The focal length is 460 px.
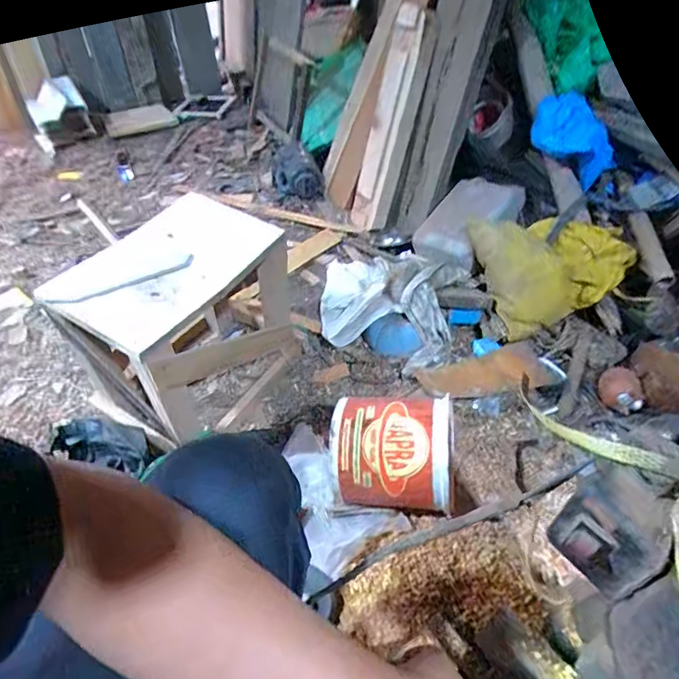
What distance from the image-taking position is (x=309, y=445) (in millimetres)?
815

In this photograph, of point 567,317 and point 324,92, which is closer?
point 567,317

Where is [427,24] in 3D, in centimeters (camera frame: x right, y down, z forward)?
(24.0, -85.7, 124.3)

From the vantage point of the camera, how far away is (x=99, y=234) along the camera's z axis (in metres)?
1.401

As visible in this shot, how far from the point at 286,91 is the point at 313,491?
7.091 ft

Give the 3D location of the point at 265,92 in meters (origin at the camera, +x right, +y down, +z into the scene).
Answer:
(-0.389, -1.308, 2.417)

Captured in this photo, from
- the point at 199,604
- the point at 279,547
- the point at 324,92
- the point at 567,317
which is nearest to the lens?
the point at 199,604

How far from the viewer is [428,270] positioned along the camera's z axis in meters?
1.122

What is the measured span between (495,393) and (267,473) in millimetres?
727

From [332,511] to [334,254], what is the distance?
0.821m

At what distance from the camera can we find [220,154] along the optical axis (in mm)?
2001

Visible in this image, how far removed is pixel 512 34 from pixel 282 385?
3.586ft

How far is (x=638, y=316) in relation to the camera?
1.069m

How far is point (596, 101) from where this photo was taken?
1.123 metres

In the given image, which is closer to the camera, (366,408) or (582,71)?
(366,408)

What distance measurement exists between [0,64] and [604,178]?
1.789 metres

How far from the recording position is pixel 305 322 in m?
1.123

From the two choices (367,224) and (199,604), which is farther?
(367,224)

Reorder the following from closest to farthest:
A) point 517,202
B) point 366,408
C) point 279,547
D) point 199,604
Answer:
point 199,604
point 279,547
point 366,408
point 517,202

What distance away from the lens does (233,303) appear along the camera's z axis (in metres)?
1.091

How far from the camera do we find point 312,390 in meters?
1.046

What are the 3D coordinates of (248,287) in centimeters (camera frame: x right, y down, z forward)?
(-22.1, -12.6, 110.4)

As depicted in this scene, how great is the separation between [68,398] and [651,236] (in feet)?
4.475
